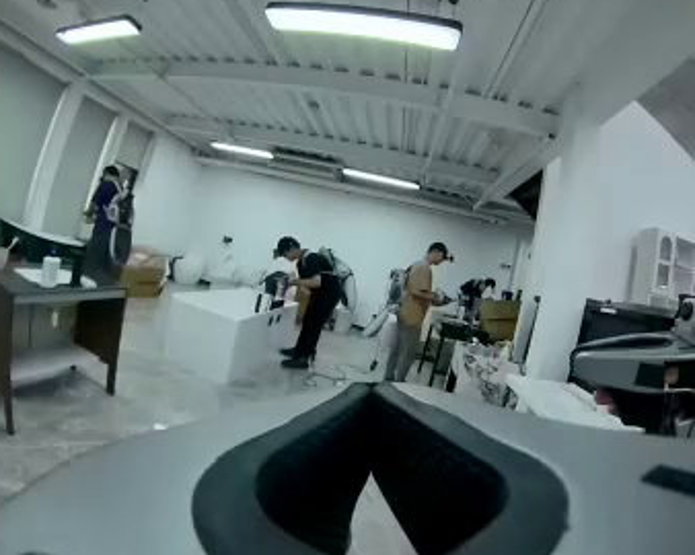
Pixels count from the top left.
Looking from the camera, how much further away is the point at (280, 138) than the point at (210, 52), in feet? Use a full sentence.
The difference in camera distance, the point at (280, 138) minus the point at (210, 52), is 6.2 feet.
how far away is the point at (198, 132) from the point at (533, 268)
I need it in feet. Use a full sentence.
A straight line from the point at (533, 268) to the point at (198, 132) would be 17.4 feet long.
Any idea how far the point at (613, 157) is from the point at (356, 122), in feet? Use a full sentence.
Taking depth into account, the point at (613, 157) and the point at (356, 122) are 10.0 feet apart.
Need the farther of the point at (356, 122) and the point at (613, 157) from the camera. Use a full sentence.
Comparing how far the point at (356, 122) and the point at (613, 157) are from the camera, the farther is the point at (356, 122).
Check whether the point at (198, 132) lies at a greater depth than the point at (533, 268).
yes
